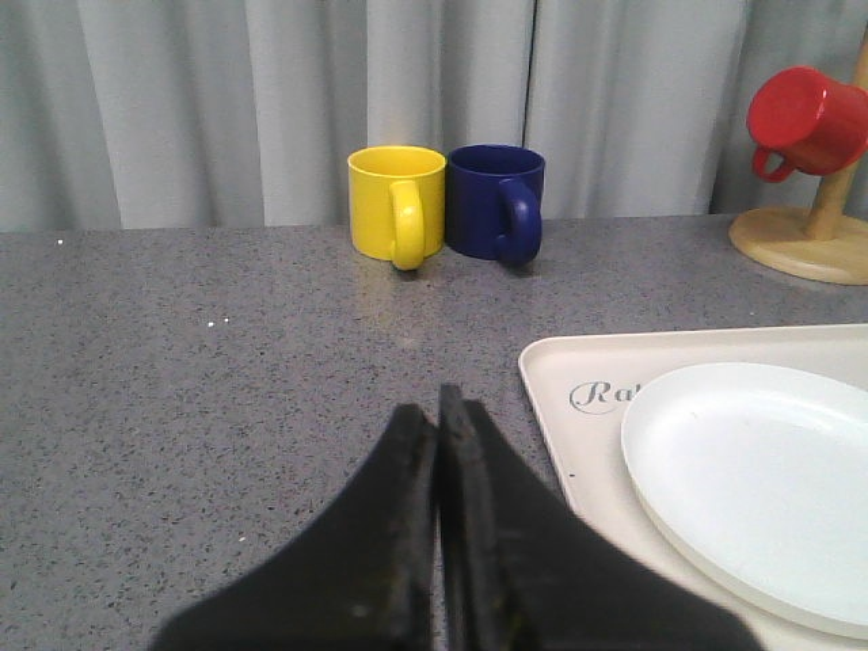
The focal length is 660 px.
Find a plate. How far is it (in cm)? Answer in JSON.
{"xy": [746, 455], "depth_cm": 38.0}
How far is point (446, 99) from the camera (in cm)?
63.5
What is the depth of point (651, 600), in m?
0.061
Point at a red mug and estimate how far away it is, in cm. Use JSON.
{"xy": [806, 115], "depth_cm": 50.7}
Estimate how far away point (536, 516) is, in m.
0.079
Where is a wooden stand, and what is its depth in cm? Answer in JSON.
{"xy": [818, 243], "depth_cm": 61.2}
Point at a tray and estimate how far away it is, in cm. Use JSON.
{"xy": [583, 380], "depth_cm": 44.2}
